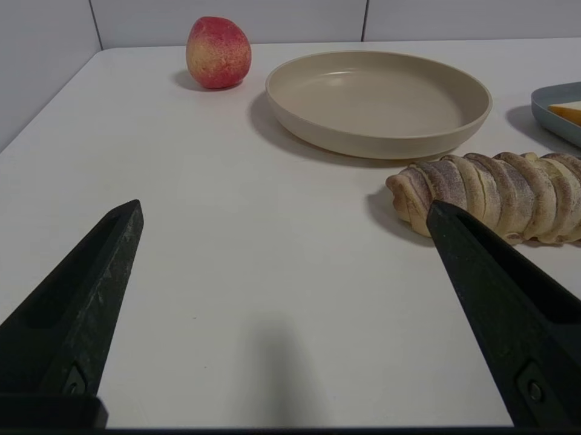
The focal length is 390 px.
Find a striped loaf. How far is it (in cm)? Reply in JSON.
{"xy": [555, 198], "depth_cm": 23.4}
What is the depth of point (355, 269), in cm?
24.0
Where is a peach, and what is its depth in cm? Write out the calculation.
Pixel: (216, 46)
Edge pixels: (186, 52), (250, 52)
Span in the image = 250 - 186 = 64 px
Physical span: about 7.2 cm
Depth = focal length * physical span / span in the image = 390 * 7.2 / 64 = 43.9 cm
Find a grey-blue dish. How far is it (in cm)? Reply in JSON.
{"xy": [569, 92], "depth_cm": 38.2}
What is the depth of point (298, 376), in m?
0.190
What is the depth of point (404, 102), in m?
0.408
